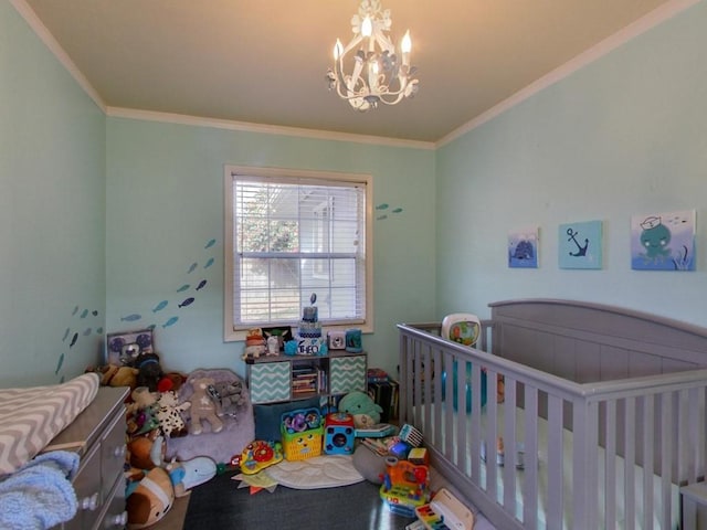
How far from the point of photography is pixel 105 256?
2455mm

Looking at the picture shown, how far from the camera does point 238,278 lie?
2.73 metres

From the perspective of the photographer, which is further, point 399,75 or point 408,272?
point 408,272

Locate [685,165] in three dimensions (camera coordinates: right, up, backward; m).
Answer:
(1.33, 0.40, -1.44)

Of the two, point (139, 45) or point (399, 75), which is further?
point (139, 45)

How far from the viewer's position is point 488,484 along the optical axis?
1.49 meters

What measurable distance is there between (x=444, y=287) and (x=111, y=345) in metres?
2.52

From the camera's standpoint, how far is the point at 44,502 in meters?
0.69

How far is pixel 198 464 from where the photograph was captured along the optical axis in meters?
2.08

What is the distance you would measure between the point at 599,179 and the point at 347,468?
2104 mm

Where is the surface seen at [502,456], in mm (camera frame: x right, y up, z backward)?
(677, -873, -1639)

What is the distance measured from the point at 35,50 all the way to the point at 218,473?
7.68 feet

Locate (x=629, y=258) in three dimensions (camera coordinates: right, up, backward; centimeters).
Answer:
(125, 3, -163)

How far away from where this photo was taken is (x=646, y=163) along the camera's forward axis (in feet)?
5.13

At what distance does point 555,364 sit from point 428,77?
174 cm

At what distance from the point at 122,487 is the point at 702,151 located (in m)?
2.57

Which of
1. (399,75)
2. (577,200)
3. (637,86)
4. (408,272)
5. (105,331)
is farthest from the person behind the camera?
(408,272)

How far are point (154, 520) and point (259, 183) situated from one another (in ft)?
7.05

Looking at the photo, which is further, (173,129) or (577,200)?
(173,129)

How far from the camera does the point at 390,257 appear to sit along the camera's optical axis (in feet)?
10.2

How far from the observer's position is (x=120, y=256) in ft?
8.19

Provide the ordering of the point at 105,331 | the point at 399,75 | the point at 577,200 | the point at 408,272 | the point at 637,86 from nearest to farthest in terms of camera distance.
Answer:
the point at 399,75
the point at 637,86
the point at 577,200
the point at 105,331
the point at 408,272

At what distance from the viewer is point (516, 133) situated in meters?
2.28
